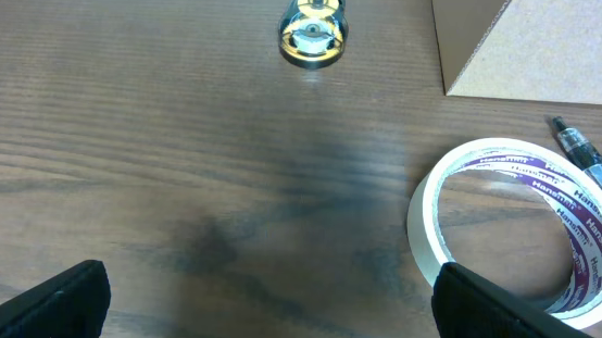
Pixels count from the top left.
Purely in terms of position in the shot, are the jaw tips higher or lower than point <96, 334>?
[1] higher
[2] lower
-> 1
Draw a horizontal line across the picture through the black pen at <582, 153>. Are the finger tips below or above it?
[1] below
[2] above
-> 1
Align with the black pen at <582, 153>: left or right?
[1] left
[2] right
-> 2
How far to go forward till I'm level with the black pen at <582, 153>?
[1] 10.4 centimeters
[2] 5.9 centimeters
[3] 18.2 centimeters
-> 1
